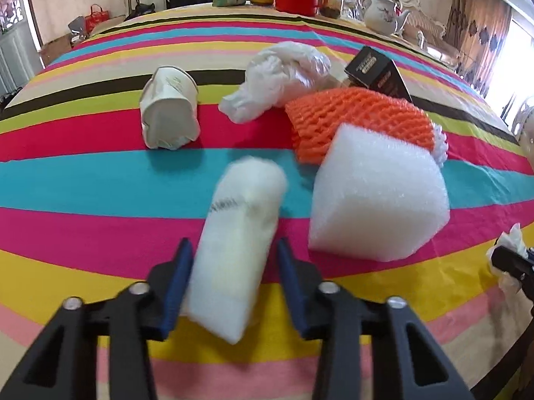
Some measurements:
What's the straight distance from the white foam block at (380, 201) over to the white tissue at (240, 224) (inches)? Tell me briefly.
Just about 2.6 inches.
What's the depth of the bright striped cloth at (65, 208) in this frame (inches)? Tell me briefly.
Approximately 5.8 inches.
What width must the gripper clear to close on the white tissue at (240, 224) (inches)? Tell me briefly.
1.3 inches, roughly.
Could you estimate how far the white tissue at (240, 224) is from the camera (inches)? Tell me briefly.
Around 4.3 inches.
